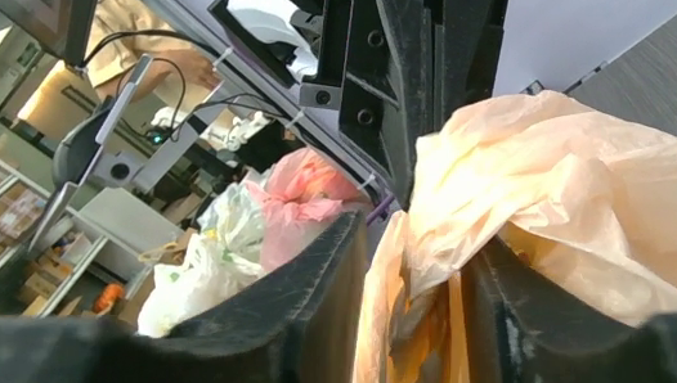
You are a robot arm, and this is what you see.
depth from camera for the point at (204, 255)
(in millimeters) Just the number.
1142
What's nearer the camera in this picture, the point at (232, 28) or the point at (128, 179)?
point at (232, 28)
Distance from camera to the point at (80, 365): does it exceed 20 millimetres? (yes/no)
Yes
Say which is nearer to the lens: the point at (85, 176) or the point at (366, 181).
point at (85, 176)
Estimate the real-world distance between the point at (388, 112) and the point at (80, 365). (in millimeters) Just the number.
171
